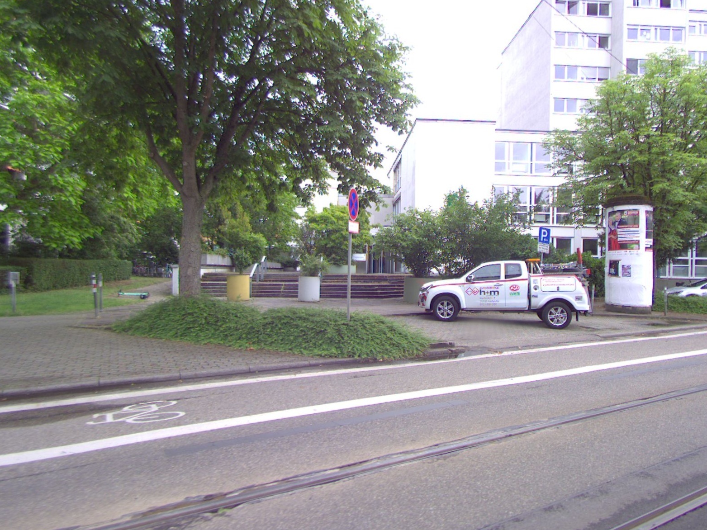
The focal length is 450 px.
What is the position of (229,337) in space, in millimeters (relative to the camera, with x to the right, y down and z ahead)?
(-2391, 1338, 8610)

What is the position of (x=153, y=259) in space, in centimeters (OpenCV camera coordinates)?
(-1478, -41, 3321)

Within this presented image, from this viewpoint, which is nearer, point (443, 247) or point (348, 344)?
point (348, 344)

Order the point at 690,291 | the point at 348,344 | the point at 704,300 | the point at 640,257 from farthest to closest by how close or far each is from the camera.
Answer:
the point at 690,291
the point at 704,300
the point at 640,257
the point at 348,344

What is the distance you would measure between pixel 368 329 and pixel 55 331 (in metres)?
6.21

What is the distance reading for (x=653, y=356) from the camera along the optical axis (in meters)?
7.96

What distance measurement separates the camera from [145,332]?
354 inches

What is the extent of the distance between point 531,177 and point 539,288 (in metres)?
24.1

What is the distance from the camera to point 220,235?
1128 inches

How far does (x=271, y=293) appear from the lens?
20106 millimetres

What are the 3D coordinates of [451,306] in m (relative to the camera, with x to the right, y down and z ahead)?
(2.89, 1.19, 13.09)

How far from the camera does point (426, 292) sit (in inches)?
526

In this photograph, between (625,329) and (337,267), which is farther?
(337,267)

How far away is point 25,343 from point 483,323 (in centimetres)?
1038

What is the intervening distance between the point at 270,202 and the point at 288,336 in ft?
19.1

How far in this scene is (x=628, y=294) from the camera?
1622cm

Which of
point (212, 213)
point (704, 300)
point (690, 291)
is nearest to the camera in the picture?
point (704, 300)

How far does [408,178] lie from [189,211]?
25597 mm

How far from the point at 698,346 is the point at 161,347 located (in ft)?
35.0

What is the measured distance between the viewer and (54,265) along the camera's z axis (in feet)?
63.2

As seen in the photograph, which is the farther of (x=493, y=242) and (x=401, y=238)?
(x=493, y=242)

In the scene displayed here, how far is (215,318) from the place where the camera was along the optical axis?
29.7ft

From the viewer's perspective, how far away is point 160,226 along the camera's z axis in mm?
32658
